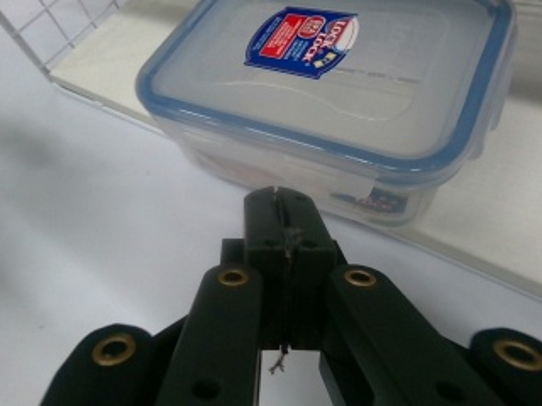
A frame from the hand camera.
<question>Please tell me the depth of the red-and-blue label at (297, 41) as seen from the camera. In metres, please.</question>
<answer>0.141</answer>
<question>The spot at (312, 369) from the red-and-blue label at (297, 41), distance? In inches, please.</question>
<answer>4.9</answer>
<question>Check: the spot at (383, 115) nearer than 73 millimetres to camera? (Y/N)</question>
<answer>N</answer>
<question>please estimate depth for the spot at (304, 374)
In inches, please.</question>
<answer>5.5</answer>
